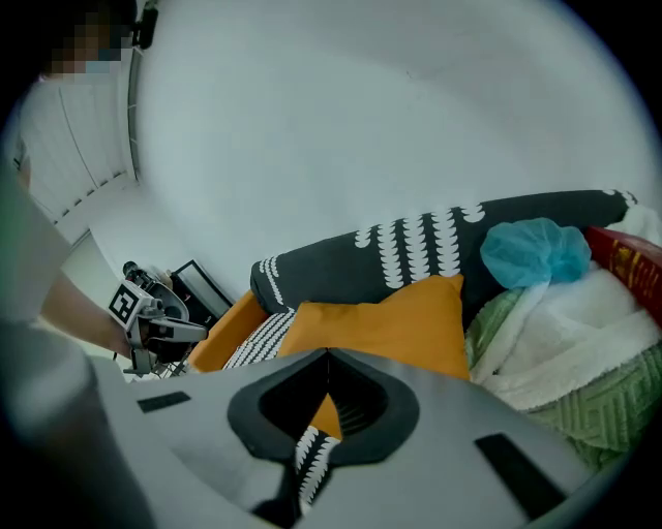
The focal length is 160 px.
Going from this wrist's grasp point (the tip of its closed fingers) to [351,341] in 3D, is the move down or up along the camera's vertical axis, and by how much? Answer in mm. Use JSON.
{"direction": "down", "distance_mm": 91}

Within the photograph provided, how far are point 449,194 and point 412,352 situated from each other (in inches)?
12.57

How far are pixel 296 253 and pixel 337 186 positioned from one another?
28.4cm

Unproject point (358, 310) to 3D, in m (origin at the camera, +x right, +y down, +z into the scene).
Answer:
(0.065, 0.106, 0.375)

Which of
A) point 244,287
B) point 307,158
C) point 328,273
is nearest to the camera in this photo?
point 307,158

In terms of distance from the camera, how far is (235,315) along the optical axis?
2.458 feet

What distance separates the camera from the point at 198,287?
162.7 cm

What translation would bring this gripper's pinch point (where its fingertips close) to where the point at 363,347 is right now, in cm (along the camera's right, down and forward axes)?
(6.4, 9.1, 15.4)

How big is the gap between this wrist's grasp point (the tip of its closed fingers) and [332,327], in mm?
262

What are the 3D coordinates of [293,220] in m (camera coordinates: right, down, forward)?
(-0.136, -0.166, 0.530)

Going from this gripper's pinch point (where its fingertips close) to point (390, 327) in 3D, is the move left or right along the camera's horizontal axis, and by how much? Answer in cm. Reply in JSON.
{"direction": "right", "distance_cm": 11.5}

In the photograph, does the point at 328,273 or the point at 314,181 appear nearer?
the point at 314,181

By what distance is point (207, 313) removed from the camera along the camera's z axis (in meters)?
1.581

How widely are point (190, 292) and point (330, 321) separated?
198.1 cm

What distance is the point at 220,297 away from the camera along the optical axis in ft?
5.843

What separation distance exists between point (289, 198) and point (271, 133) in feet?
0.686

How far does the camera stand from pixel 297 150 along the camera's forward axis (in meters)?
0.365

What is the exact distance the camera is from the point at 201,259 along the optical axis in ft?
4.623

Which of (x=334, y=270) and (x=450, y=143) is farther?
(x=334, y=270)

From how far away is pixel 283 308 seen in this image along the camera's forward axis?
2.503 ft

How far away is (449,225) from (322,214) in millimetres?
340

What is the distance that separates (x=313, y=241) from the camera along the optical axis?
21.13 inches

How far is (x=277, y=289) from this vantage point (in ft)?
2.326

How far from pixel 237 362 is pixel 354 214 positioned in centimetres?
84.7

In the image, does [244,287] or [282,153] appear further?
[244,287]

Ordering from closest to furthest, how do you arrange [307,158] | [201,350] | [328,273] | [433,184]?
[433,184], [307,158], [328,273], [201,350]

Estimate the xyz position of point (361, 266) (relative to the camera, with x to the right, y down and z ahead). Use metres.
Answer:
(0.079, -0.004, 0.414)
